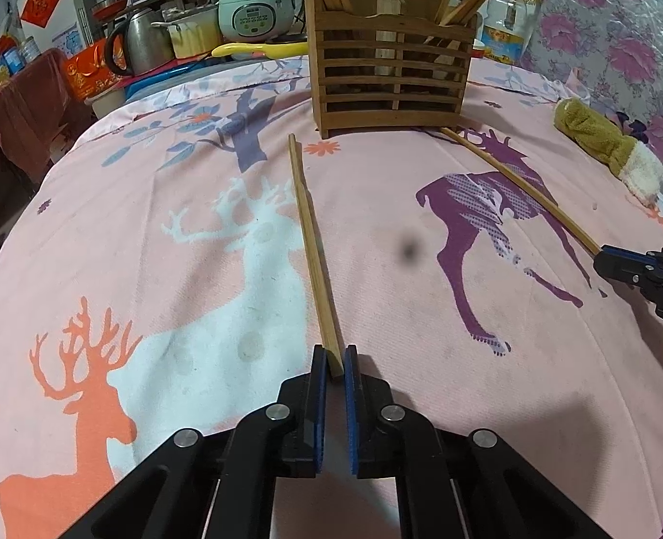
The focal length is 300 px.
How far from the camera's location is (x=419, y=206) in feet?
0.615

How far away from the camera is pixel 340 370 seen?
0.402 feet

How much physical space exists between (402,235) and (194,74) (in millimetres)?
667

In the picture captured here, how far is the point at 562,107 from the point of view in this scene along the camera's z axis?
0.277 meters

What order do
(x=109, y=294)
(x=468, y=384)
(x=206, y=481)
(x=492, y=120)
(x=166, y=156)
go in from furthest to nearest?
(x=492, y=120) → (x=166, y=156) → (x=109, y=294) → (x=468, y=384) → (x=206, y=481)

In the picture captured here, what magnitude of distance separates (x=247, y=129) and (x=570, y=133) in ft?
1.392

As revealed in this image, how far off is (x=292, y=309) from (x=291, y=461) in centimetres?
8.5

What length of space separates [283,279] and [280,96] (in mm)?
254

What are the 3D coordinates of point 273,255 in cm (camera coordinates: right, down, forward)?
(-3.2, -0.8, 16.2)

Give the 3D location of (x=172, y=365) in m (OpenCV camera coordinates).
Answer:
(-0.076, 0.045, 0.121)

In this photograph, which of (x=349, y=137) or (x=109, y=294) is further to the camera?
(x=349, y=137)

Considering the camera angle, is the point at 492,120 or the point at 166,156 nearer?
the point at 166,156

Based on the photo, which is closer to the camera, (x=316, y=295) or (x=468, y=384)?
(x=468, y=384)

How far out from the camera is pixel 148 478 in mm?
47

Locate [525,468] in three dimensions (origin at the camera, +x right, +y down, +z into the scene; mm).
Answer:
(46, 47, 47)

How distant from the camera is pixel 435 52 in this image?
0.198m

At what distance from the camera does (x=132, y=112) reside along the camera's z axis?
35.2 centimetres

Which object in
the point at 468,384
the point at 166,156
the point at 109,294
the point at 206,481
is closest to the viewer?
the point at 206,481

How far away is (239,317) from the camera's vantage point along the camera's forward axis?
139 millimetres

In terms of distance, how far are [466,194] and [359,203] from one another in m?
0.083

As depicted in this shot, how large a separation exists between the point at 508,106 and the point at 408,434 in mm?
461

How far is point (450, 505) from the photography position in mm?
42

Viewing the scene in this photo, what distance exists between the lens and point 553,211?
0.616 ft
